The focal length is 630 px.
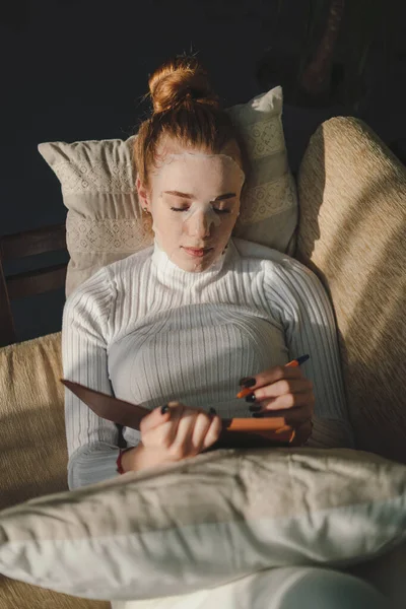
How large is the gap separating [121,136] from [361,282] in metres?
1.23

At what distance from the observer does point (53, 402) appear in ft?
4.55

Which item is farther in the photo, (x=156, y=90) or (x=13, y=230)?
(x=13, y=230)

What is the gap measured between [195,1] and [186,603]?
196cm

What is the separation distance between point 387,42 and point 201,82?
864mm

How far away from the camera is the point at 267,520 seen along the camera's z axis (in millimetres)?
677

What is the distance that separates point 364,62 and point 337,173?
65 centimetres

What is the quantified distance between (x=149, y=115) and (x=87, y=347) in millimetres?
553

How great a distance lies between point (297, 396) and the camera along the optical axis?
0.94 m

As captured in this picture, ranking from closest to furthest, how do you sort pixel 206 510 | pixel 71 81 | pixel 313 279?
1. pixel 206 510
2. pixel 313 279
3. pixel 71 81

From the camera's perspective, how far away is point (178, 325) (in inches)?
46.4

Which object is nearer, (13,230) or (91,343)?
(91,343)

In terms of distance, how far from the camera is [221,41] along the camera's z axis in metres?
2.21

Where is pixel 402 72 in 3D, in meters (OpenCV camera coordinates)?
(0.77, -0.90, 2.45)

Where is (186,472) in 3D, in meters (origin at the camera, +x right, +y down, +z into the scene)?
(-0.02, 0.19, 0.72)

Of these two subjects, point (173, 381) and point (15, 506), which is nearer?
point (15, 506)

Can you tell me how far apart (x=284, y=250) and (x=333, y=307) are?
202 mm

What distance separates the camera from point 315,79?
2121mm

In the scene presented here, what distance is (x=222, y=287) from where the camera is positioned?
126 centimetres

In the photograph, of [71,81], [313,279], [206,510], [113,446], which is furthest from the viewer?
[71,81]

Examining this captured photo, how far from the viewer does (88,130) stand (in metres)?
2.13

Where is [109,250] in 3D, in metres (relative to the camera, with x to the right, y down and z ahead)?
(-0.20, -0.12, 1.37)

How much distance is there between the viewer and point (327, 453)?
2.41 feet
